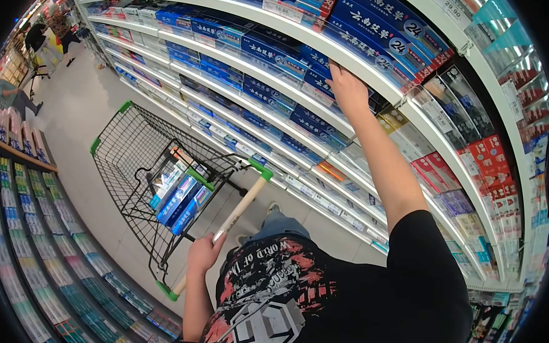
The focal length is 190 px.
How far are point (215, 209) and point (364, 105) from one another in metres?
1.242

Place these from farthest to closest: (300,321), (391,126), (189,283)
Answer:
1. (391,126)
2. (189,283)
3. (300,321)

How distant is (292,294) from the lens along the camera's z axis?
0.260 metres

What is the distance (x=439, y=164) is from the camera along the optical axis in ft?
1.384

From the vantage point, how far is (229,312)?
0.247m

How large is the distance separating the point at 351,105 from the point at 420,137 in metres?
0.237

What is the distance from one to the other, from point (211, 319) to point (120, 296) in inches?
51.25

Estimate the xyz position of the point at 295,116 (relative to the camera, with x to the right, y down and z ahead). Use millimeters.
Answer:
(80, -204, 695)

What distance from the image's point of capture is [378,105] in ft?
1.550

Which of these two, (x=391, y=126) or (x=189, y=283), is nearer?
(x=189, y=283)

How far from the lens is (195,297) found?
1.248 ft

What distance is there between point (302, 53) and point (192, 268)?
65.4 centimetres

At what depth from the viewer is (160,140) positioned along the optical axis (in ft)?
3.258

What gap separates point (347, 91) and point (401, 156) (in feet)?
0.608

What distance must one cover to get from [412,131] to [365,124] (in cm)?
18.3

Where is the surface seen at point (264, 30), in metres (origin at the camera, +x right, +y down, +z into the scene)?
(-0.029, -0.436, 0.473)

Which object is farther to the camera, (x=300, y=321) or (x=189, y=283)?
(x=189, y=283)

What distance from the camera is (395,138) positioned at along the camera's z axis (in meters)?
0.476

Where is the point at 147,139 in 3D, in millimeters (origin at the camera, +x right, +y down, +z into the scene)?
(-771, -201, 971)

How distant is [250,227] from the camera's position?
1.375 m

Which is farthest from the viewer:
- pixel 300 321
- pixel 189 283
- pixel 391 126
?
pixel 391 126

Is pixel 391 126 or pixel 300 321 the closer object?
pixel 300 321

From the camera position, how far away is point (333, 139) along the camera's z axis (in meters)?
0.685
